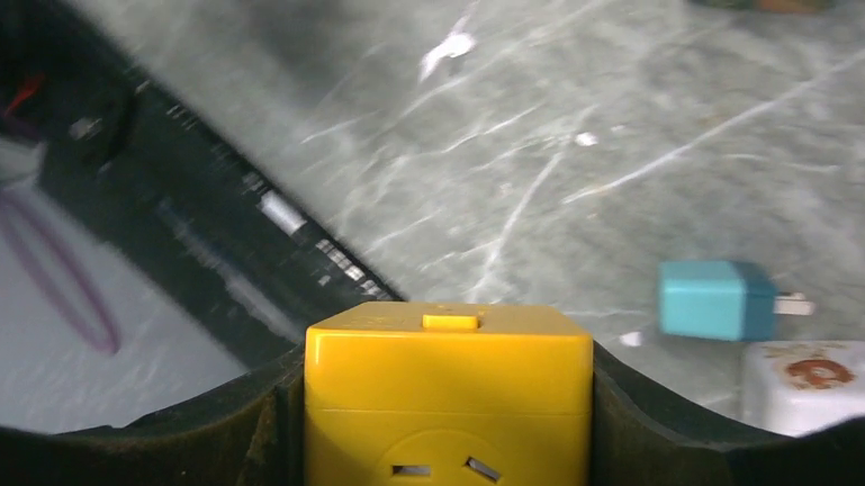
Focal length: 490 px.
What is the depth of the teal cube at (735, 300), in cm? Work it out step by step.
Physical span ≈ 6.3 cm
Endpoints: (657, 300), (807, 300)
Apparent span = 807 - 657 = 150 px
Distance = focal length · physical span / apparent span = 490 · 6.3 / 150 = 20.6 cm
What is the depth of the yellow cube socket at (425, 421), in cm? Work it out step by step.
Physical span ≈ 5.5 cm
Endpoints: (305, 421), (589, 421)
Apparent span = 589 - 305 = 284 px
Distance = focal length · physical span / apparent span = 490 · 5.5 / 284 = 9.5 cm
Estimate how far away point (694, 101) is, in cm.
22.1
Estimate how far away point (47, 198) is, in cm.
34.8
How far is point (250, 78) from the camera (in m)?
0.281
